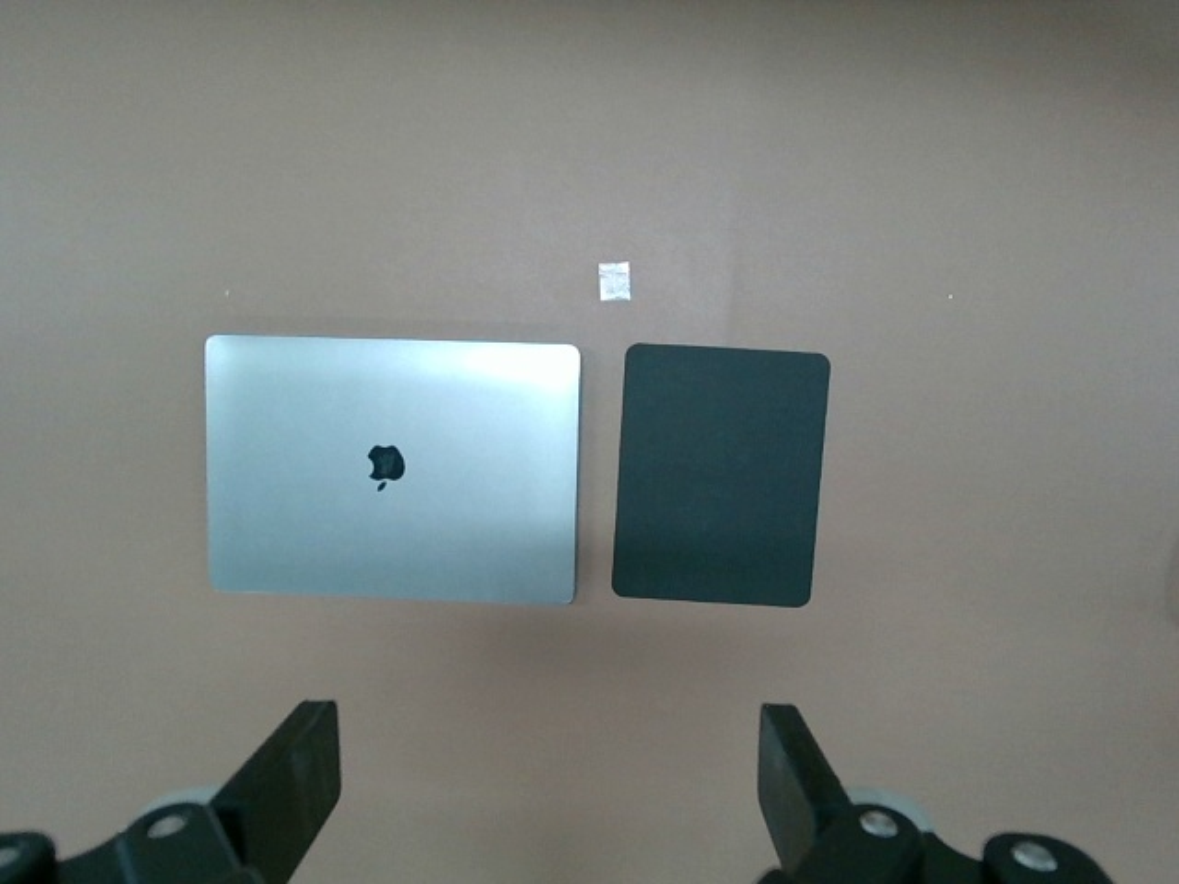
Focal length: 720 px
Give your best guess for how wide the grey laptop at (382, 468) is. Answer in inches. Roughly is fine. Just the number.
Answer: 8
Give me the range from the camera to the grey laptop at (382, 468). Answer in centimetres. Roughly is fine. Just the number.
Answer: 58
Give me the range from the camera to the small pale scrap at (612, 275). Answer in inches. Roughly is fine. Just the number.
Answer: 22
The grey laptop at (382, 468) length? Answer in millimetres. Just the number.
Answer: 304
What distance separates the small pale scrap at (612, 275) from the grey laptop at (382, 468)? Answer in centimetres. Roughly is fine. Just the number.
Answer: 24
